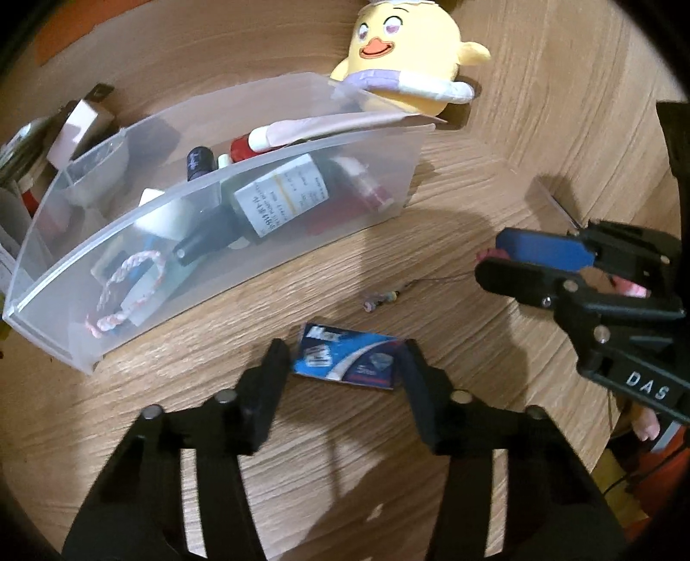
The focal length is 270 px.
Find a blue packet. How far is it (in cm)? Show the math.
Location: (345, 358)
Opposite edges: (297, 348), (392, 364)
Size in pixels = sqrt((392 - 297)^2 + (364 - 348)^2) = 96 px
Physical size ≈ 4.6 cm
Distance from the camera = focal length * physical size / size in pixels = 270 * 4.6 / 96 = 12.9 cm
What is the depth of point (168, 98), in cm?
21.3
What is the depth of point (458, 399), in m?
0.072
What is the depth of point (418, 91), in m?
0.204
